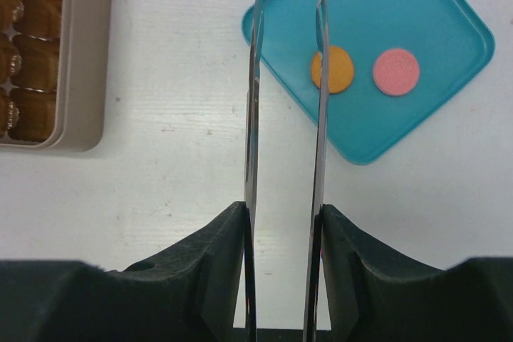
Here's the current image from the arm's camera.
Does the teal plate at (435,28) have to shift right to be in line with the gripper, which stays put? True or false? False
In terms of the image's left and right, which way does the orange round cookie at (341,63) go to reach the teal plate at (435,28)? Right
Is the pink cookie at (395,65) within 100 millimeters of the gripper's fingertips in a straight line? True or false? False
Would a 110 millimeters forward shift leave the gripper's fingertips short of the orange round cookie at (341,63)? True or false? True
